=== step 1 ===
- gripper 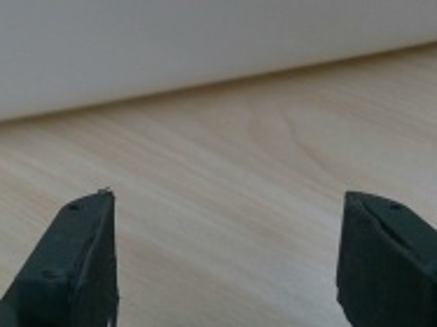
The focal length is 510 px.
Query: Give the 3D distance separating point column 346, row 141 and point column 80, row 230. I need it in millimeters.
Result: 117
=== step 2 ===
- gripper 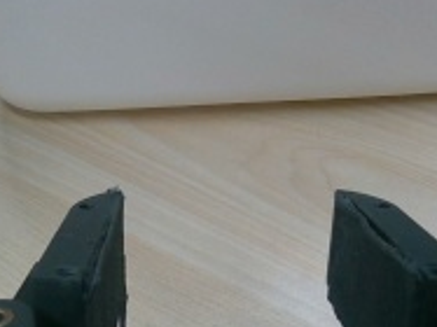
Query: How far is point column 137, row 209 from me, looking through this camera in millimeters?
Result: 203
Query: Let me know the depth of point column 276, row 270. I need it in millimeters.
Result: 185
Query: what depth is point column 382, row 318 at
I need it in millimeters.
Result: 81
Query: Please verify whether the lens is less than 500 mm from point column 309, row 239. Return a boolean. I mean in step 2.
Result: true
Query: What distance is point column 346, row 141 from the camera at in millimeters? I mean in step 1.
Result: 178
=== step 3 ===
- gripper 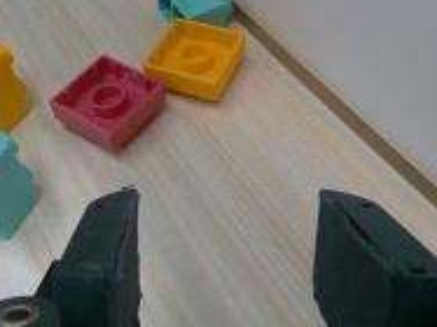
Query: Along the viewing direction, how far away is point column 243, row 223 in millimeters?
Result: 172
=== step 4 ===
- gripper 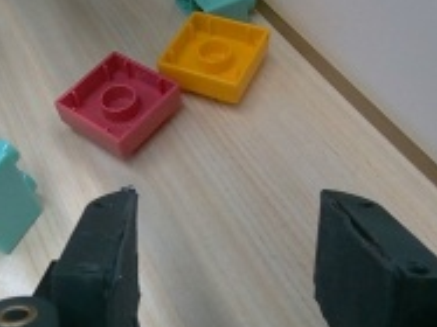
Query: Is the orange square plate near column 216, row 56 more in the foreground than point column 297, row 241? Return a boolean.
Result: false
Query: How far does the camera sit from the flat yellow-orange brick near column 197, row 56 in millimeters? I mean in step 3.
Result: 213
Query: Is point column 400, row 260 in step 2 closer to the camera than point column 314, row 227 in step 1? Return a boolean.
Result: true
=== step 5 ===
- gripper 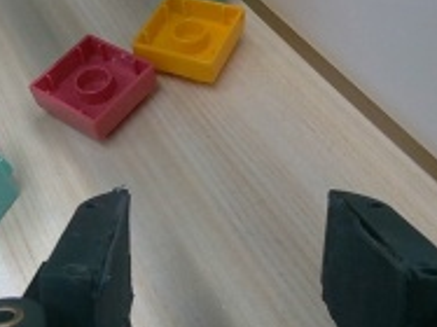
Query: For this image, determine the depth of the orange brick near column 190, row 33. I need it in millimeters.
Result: 197
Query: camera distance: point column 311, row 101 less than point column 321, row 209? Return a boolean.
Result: false
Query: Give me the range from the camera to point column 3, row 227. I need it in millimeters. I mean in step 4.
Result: 149
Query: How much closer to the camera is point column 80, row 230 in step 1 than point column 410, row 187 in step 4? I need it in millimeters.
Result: 82
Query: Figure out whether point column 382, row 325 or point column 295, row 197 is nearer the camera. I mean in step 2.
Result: point column 382, row 325
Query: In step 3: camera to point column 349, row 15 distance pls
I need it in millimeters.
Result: 167
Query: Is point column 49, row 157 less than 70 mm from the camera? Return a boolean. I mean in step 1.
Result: false
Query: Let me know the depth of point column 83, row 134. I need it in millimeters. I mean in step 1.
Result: 177
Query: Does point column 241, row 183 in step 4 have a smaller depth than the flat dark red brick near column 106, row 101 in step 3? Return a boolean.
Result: true
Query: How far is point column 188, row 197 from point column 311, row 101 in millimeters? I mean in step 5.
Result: 57
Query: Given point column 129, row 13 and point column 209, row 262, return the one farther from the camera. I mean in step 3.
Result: point column 129, row 13
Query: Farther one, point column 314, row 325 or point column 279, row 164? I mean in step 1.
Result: point column 279, row 164
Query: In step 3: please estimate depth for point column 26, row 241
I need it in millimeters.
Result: 168
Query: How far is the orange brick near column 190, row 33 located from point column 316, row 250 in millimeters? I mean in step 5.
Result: 97
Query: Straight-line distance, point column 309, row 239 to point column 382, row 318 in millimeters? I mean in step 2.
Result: 114
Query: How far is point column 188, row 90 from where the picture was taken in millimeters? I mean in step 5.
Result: 188
